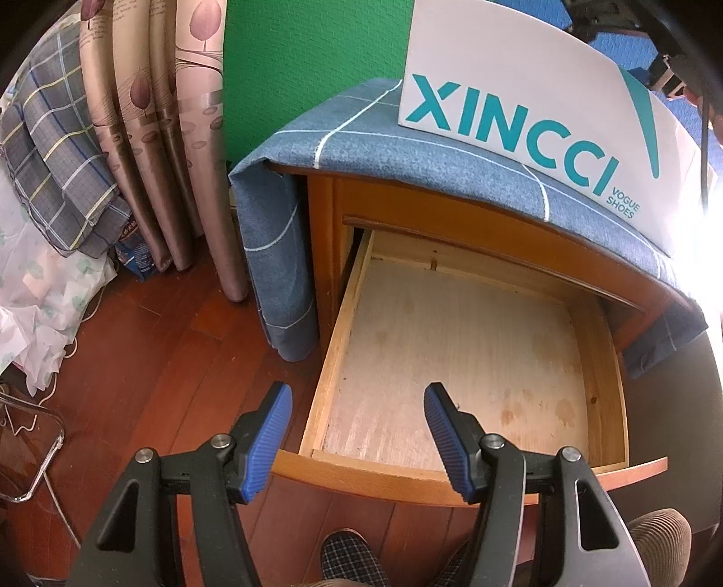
The depth offset of the surface at [238, 308] relative to the blue checked cloth seen at [407, 149] is 52 centimetres.
The depth offset of the wooden floor seen at [158, 361] relative to the wooden drawer seen at [337, 343] is 29 centimetres.
The depth offset of the surface at [337, 134] relative to the surface at [462, 448] is 6 centimetres.
The depth offset of the surface at [364, 543] relative to the surface at [503, 246] is 14 centimetres.
A string stretched from the surface at [521, 328] to the blue checked cloth seen at [407, 149] would measure 32 centimetres.
The depth at the surface at [521, 328] is 34 centimetres.
Looking through the camera, the surface at [580, 259] is about 19 centimetres away.
